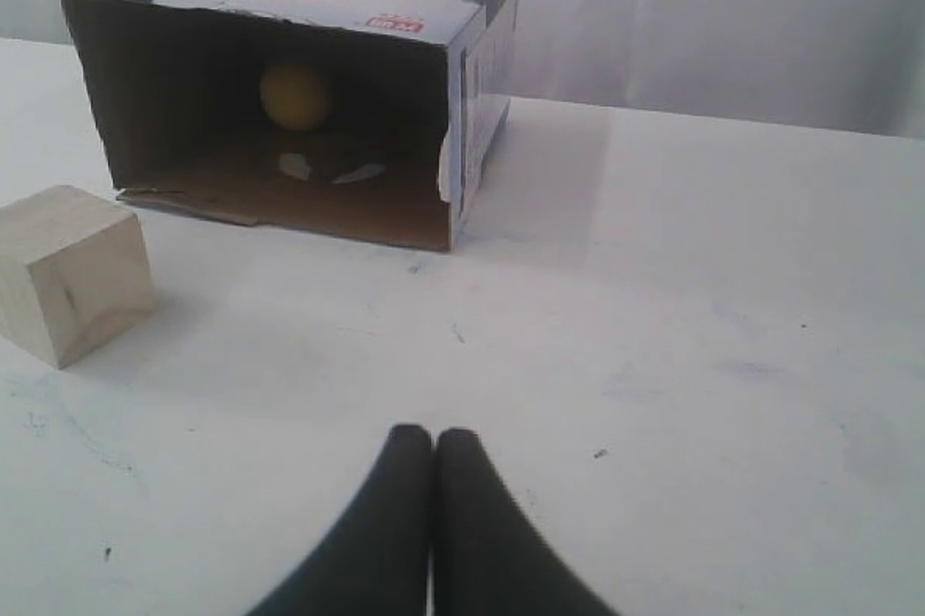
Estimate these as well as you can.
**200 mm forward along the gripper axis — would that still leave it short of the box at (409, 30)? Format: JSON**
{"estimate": true}

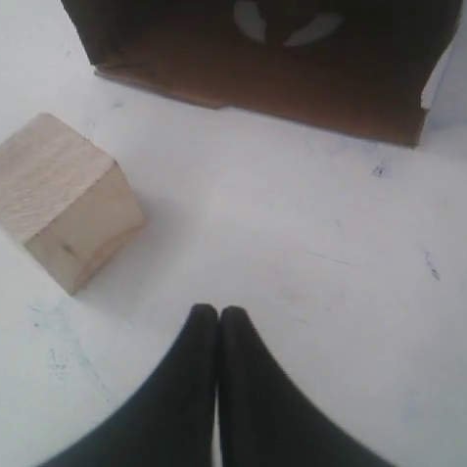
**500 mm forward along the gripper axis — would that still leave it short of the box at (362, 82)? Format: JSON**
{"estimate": false}

